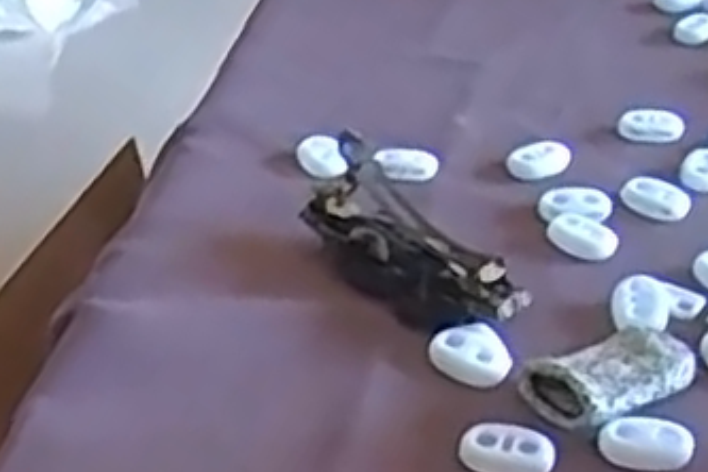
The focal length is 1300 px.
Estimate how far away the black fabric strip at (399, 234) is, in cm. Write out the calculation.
Edges: (336, 140), (528, 305)
Real size ~ 7.4 cm
Apparent size = sqrt((528 - 336)**2 + (305 - 140)**2) = 253 px
Distance = focal length * real size / apparent size = 1300 * 7.4 / 253 = 38.0 cm
